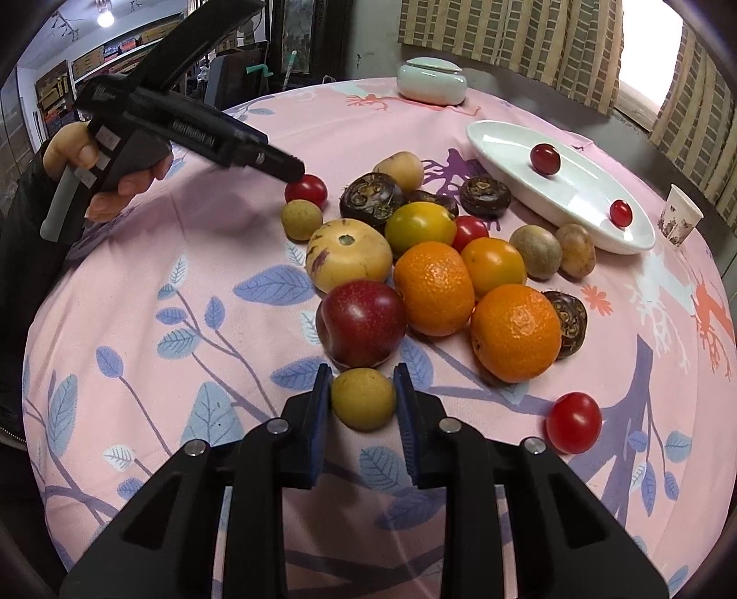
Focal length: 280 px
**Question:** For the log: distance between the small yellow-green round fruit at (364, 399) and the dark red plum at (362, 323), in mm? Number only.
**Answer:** 29

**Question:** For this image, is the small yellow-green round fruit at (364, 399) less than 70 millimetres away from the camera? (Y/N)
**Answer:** N

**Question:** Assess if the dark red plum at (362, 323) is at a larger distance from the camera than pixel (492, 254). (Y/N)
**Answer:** N

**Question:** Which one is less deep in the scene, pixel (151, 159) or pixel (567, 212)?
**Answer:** pixel (151, 159)

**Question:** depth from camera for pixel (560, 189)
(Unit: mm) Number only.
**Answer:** 251

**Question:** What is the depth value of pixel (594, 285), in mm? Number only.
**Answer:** 171

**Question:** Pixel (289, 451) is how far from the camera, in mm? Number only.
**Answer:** 69

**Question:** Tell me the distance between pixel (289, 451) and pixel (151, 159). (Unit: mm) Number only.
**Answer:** 200

